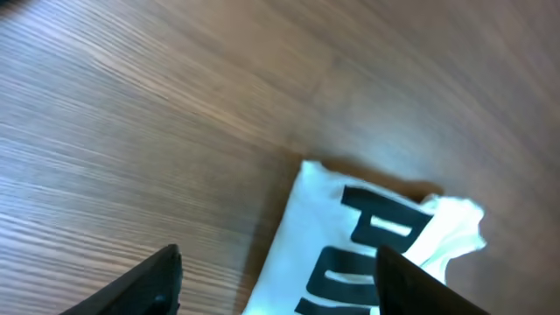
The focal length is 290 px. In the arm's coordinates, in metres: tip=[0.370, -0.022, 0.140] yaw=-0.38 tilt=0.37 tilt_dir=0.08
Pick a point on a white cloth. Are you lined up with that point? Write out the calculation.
White cloth: at (345, 213)
Going straight down, the gripper lands at: (217, 147)
Error right in the picture: about 0.100 m
Error up in the picture: about -0.056 m
Picture right, in the arm's axes = (cos(yaw), sin(yaw)) = (cos(-0.38), sin(-0.38)) = (0.929, -0.371)
Picture up, in the arm's axes = (-sin(yaw), cos(yaw)) = (0.371, 0.929)
Move = error right * picture right + error up * picture up = 0.100 * (0.929, -0.371) + (-0.056) * (0.371, 0.929) = (0.072, -0.089) m
New position = tip + move = (0.370, -0.022) + (0.072, -0.089) = (0.442, -0.111) m
Distance to move = sqrt(0.072^2 + (-0.089)^2) = 0.114 m
Lined up (within 0.02 m)? 0.114 >= 0.02, so no
